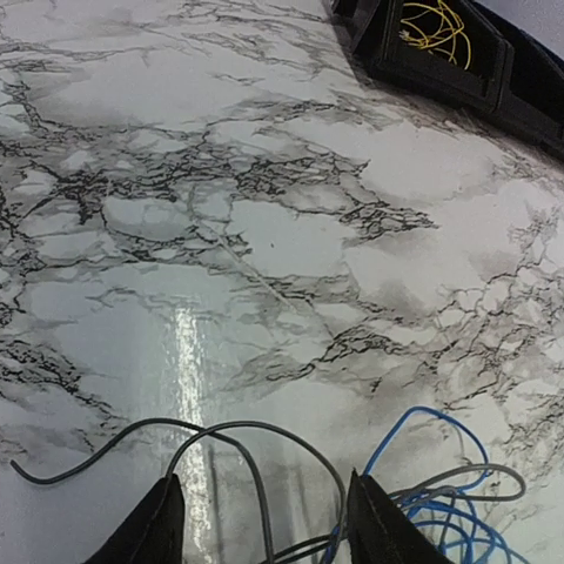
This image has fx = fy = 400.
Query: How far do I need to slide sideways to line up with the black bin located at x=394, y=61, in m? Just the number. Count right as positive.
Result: 0.096
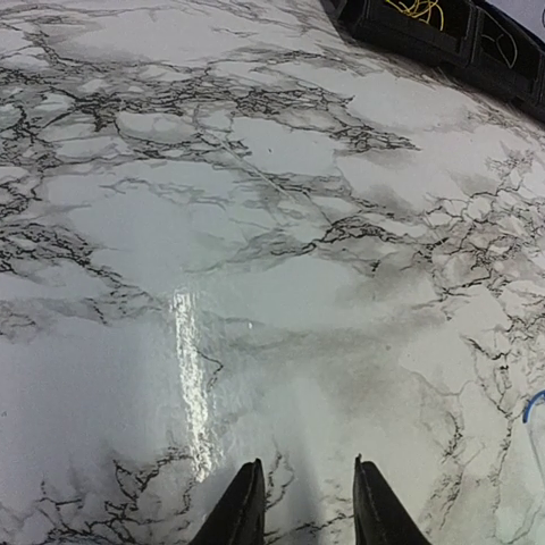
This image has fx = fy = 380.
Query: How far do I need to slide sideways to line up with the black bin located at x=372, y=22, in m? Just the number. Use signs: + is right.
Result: 0.054
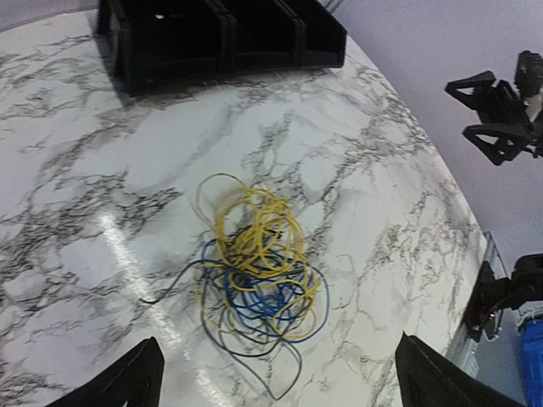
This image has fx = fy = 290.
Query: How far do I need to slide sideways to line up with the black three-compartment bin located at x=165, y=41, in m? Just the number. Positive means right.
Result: -0.149
